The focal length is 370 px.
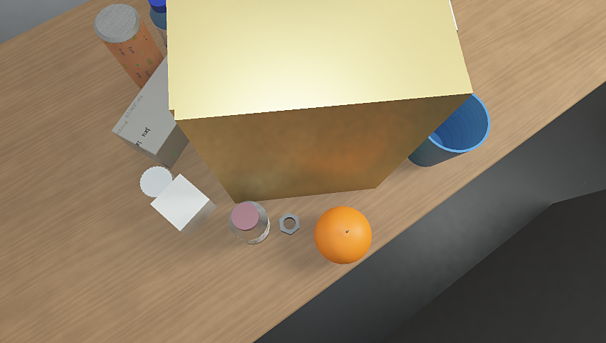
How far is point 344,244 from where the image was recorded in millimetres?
438

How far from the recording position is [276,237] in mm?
501

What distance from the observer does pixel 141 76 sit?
1.633 ft

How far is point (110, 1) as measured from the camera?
0.590 metres

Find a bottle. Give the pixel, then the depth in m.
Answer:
(249, 222), 0.402 m

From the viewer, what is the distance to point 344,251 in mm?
440

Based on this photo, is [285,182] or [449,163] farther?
[449,163]

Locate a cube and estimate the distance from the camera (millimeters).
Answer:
[184,205], 457 millimeters

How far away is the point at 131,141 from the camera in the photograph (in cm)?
46.2

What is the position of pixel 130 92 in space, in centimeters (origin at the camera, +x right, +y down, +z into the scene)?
(-25.6, -11.7, 54.9)

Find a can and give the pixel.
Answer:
[128, 41]

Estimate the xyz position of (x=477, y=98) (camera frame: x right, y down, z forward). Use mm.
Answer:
(213, -88, 452)

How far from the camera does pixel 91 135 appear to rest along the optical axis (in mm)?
529

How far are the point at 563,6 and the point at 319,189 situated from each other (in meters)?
0.530

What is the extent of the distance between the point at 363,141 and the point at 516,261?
850 millimetres

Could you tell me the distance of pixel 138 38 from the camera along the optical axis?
1.434 feet

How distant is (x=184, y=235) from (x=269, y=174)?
0.187m

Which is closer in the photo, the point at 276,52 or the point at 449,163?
the point at 276,52

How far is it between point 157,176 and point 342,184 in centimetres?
24.8

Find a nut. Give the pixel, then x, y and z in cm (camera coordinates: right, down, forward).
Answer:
[289,216], at (-1.8, 6.1, 49.6)

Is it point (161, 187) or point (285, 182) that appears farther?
point (161, 187)
